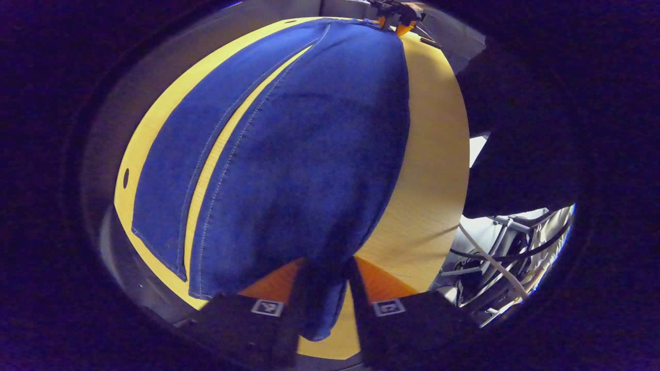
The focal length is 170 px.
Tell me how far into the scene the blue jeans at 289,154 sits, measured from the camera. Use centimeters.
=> 13.4 centimeters.
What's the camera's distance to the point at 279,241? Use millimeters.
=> 126 millimeters.
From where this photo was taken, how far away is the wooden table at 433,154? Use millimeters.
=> 146 millimeters.
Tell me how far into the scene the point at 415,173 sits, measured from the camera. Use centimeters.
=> 14.2 centimeters.
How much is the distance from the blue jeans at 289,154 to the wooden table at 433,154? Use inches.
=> 5.7 inches.
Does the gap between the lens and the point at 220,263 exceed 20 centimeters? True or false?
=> False.
